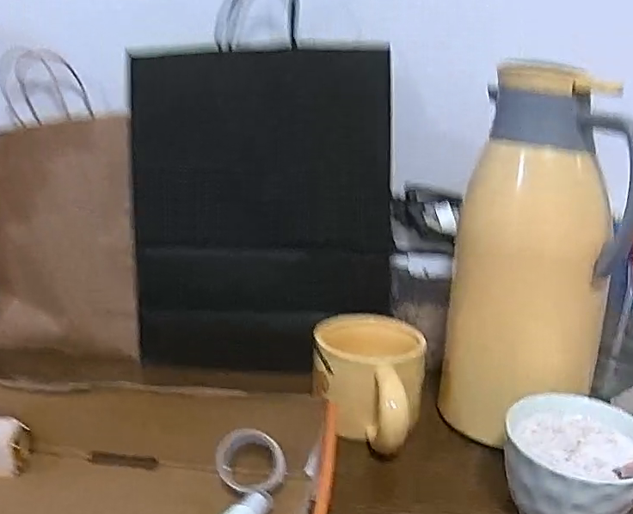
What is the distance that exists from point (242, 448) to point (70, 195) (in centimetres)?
36.5

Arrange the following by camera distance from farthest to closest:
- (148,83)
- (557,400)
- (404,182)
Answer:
(404,182) > (148,83) > (557,400)

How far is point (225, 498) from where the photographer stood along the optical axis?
0.433m

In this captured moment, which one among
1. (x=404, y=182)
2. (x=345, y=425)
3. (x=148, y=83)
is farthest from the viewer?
(x=404, y=182)

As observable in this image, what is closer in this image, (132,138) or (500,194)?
(500,194)

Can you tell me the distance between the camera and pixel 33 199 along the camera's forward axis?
2.200 feet

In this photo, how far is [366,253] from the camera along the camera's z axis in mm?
610

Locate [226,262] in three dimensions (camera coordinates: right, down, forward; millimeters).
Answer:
(-87, 5, 623)

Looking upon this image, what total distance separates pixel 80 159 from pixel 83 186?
0.031m

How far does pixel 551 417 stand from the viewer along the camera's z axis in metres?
0.453

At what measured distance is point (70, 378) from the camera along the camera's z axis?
0.619m

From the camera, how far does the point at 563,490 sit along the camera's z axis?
0.365 meters

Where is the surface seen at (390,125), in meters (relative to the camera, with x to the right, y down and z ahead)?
(0.069, -0.122, 0.579)

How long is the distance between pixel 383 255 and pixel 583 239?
20.3 centimetres

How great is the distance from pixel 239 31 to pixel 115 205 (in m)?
0.234

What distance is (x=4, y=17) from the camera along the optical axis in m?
0.669

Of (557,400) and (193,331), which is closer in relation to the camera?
(557,400)

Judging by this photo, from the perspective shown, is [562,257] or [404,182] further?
[404,182]

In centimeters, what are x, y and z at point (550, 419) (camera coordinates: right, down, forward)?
(18.0, 11.4, 45.1)

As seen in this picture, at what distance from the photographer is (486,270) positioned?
0.499 meters

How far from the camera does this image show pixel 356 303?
2.037 feet

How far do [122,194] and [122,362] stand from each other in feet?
0.593
